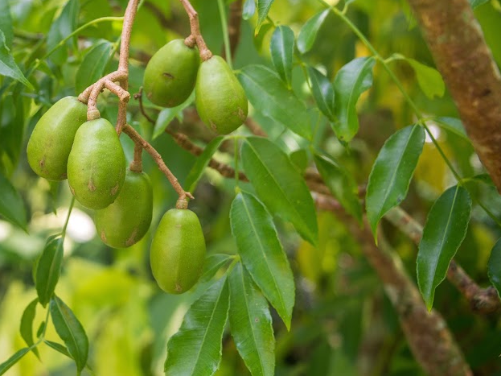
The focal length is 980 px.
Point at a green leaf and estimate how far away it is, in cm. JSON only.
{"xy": [262, 253], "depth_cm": 64.7}
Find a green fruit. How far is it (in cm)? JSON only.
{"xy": [96, 164], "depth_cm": 58.4}
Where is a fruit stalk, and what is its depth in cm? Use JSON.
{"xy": [158, 162], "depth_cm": 63.1}
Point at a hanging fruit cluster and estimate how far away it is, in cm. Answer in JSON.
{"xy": [104, 153], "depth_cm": 58.4}
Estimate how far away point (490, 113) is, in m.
0.607
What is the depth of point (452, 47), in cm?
58.8
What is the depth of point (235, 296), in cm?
65.8
